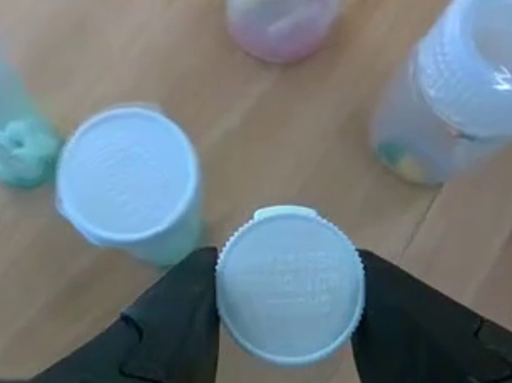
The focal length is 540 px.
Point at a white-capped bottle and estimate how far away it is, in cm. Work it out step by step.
Pixel: (288, 283)
Endpoints: (291, 206), (291, 365)
Size in the image = 365 - 206 = 159 px
Physical size ≈ 2.6 cm
Distance from the camera = focal length * physical size / size in the image = 540 * 2.6 / 159 = 8.8 cm
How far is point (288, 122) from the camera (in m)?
0.171
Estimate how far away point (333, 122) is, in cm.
17.1
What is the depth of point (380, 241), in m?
0.162
